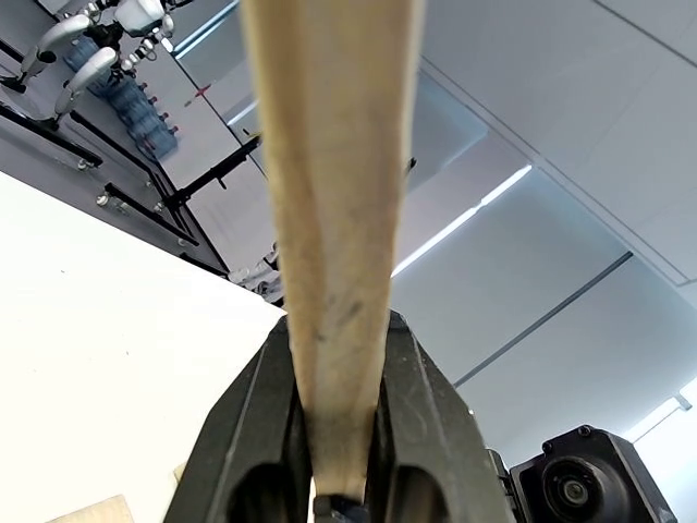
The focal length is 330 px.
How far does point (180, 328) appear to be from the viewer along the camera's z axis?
17.74 inches

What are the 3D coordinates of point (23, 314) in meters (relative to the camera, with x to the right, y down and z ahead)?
(-0.260, 0.022, 0.263)

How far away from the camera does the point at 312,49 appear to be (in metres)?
0.03

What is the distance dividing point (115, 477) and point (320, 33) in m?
0.31

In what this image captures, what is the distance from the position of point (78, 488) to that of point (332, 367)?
26.2 cm

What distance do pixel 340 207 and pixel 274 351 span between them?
0.138 ft

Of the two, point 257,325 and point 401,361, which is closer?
point 401,361

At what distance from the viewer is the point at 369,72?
0.113 ft

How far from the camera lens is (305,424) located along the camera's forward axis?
6.4cm

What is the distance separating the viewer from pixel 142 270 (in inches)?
18.30

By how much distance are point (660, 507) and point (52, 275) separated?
466 mm

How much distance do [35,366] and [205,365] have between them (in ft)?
0.69

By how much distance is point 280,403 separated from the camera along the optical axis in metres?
0.06

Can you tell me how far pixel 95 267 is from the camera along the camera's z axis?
1.255ft

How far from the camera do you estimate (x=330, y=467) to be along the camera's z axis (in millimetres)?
71

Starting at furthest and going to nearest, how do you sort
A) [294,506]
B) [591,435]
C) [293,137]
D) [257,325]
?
[257,325] → [591,435] → [294,506] → [293,137]

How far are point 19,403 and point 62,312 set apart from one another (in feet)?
0.35

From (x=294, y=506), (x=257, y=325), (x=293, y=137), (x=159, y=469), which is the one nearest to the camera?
(x=293, y=137)

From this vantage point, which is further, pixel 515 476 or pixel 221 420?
pixel 515 476

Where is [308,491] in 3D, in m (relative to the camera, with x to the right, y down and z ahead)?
(-0.008, 0.041, 0.066)

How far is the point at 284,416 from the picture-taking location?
58mm

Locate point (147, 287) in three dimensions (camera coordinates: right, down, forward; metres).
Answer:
(-0.271, 0.001, 0.450)
